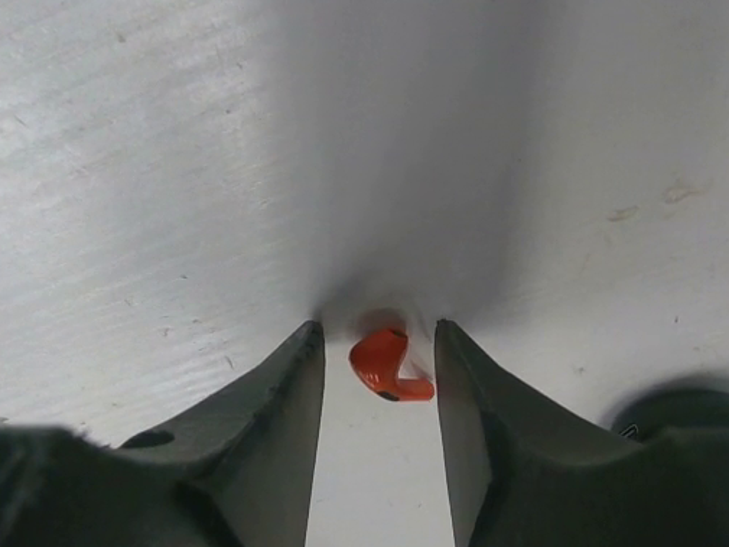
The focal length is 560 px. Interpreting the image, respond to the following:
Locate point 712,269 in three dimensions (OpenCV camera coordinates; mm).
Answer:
(88, -1, 137)

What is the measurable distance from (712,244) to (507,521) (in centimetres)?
10.3

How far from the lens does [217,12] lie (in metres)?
0.10

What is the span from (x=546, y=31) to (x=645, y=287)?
2.93 inches

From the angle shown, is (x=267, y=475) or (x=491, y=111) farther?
(x=491, y=111)

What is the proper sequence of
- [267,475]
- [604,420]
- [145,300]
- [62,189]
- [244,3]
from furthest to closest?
[604,420] > [145,300] > [62,189] > [244,3] > [267,475]

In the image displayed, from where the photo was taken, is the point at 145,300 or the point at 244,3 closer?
the point at 244,3

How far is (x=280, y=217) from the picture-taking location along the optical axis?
12.8 centimetres

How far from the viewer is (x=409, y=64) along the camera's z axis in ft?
0.34

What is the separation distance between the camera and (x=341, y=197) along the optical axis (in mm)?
124

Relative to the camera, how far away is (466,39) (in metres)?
0.10

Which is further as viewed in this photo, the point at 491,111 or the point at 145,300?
the point at 145,300

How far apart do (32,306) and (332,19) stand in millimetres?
107

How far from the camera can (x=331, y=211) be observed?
0.13 metres

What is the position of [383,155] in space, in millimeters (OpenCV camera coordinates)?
(4, -25, 117)

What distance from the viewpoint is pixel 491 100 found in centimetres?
10.9

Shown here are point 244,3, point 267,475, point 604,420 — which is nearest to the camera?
point 267,475

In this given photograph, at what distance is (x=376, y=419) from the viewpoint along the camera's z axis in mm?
177

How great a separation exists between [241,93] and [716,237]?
0.11 m

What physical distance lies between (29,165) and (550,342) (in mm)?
134

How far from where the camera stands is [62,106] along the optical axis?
0.364ft

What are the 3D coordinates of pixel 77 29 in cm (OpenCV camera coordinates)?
(-5.2, -4.4, 10.1)

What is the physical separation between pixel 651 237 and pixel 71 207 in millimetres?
134
